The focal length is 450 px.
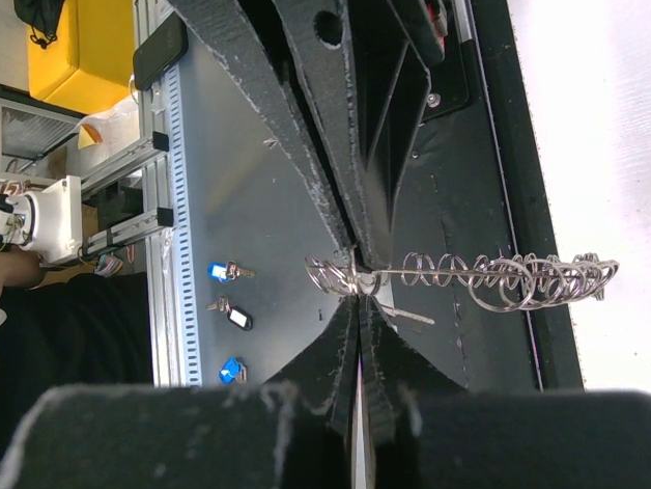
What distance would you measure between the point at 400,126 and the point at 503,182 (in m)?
0.26

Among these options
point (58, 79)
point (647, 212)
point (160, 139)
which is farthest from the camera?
point (58, 79)

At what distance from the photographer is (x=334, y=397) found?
0.230 feet

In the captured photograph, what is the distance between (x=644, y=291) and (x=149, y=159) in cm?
71.9

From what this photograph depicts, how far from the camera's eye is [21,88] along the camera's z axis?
2.21 meters

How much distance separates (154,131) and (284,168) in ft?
0.92

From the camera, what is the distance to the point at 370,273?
6.71 inches

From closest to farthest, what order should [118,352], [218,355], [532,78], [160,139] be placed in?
1. [532,78]
2. [218,355]
3. [160,139]
4. [118,352]

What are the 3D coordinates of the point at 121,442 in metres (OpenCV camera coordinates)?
(-0.014, 0.014, 0.032)

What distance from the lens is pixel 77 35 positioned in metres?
2.00

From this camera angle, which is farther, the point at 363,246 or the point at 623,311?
the point at 623,311

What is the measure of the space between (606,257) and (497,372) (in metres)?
0.14

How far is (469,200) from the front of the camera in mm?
416

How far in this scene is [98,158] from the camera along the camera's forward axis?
241.1cm

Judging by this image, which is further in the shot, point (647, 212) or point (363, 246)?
point (647, 212)

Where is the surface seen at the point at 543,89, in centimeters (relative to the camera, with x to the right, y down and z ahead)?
(19.2, -13.6, 37.8)

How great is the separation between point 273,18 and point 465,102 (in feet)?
1.08

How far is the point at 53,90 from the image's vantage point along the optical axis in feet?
7.04

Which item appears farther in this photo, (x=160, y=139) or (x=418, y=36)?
(x=160, y=139)

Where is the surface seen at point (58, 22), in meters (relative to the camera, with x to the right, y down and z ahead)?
(-1.143, -0.955, 2.026)

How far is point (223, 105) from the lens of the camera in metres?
0.66

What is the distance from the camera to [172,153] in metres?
0.74

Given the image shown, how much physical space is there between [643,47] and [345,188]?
333 mm
